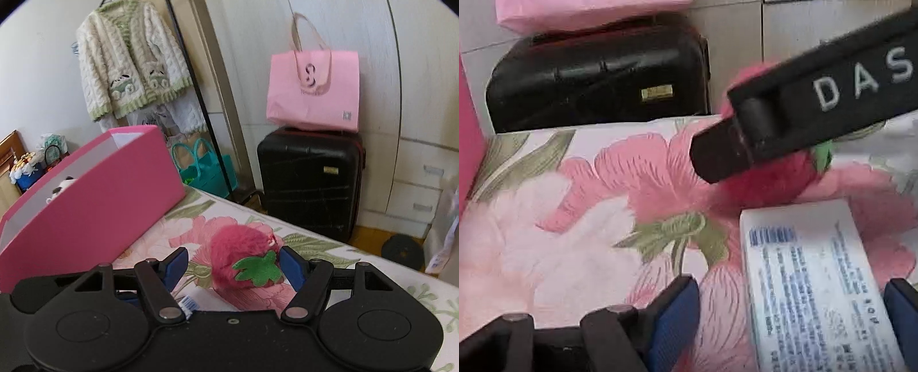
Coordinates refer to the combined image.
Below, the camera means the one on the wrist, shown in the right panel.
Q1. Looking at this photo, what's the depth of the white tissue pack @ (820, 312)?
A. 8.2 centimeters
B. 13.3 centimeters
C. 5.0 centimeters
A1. B

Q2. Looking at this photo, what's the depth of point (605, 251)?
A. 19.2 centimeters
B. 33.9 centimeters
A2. A

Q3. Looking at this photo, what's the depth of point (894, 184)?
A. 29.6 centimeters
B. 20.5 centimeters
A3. B

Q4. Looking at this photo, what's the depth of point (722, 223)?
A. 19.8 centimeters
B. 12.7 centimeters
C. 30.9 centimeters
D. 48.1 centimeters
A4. A

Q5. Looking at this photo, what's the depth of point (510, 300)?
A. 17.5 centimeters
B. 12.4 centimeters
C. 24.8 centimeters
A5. A

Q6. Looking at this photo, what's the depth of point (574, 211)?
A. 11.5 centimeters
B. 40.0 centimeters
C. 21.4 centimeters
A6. C

